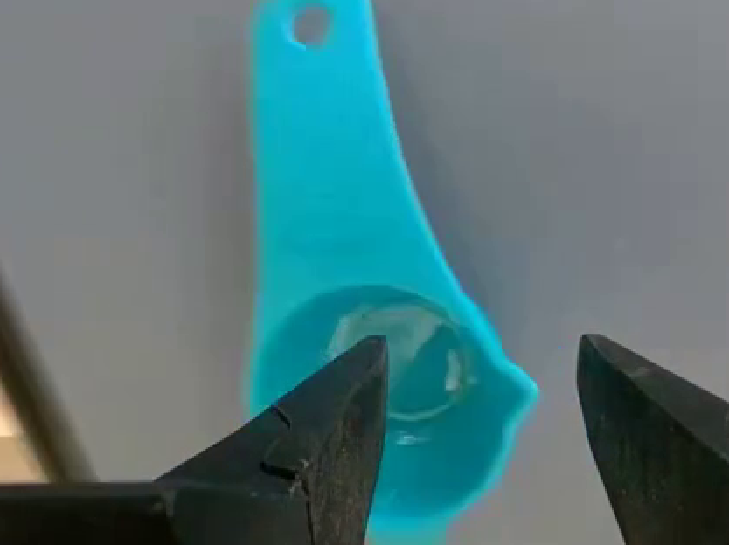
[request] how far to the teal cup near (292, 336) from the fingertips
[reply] Roughly 5.8 centimetres.
